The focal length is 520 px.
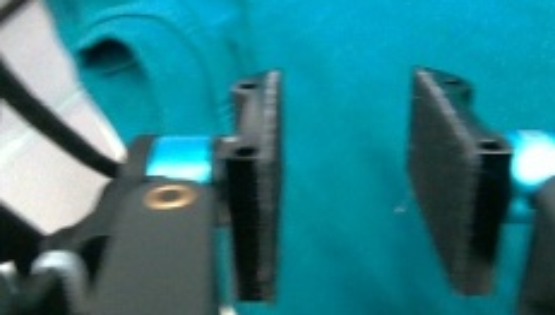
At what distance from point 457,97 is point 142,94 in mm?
141

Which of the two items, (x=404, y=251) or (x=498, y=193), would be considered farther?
(x=404, y=251)

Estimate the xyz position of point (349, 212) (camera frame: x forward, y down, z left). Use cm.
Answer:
(14.3, 1.5, -2.0)

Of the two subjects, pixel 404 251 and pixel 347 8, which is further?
pixel 347 8

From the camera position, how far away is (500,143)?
7.9 cm

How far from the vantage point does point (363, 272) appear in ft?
0.44

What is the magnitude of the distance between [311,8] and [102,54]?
0.10 metres

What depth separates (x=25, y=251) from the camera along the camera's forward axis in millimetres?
532

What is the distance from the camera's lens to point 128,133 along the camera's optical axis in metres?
0.20

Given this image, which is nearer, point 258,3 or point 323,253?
point 323,253

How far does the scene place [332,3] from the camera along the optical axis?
17.9 centimetres

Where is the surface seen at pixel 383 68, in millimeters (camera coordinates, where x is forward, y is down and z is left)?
(158, -27, -33)

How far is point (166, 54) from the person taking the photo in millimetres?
198

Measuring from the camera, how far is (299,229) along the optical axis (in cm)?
14.8

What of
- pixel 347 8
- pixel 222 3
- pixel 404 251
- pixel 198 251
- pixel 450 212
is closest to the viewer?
pixel 198 251

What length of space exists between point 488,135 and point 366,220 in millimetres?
62

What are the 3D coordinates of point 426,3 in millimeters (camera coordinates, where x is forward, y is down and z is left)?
(161, -49, -47)

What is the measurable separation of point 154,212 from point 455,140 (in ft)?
0.16

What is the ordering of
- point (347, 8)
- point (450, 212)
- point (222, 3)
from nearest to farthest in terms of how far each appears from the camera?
point (450, 212) < point (347, 8) < point (222, 3)

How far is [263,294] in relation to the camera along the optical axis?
0.09 meters

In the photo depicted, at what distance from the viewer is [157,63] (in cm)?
19.7

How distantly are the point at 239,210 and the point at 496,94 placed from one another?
0.09 metres
